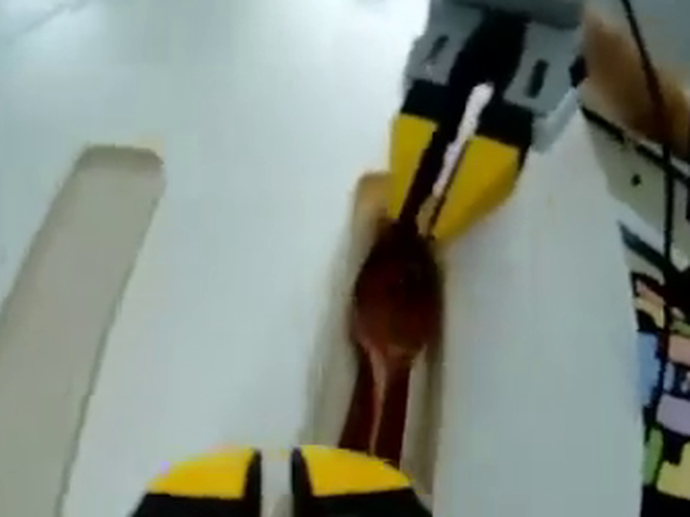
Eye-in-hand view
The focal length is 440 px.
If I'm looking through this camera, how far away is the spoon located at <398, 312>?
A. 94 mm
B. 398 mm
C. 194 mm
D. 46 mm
C
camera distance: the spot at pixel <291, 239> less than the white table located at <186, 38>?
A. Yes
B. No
A
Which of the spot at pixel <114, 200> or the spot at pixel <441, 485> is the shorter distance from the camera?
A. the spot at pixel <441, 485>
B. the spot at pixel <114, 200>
A
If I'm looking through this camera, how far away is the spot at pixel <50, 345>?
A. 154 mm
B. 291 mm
A
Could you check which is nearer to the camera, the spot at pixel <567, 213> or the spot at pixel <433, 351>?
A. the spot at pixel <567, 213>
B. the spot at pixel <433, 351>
B
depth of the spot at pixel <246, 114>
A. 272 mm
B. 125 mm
A
